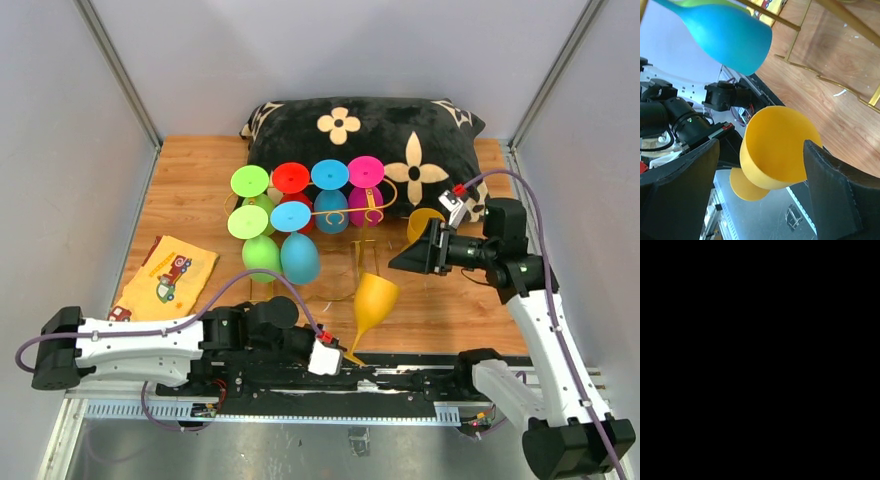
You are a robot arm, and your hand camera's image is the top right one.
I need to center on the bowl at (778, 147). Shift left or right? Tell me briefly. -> The lateral correction needed for the bowl at (778, 147) is to the right.
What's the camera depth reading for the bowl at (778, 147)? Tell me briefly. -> In this image, the depth of the bowl at (778, 147) is roughly 19.7 centimetres.
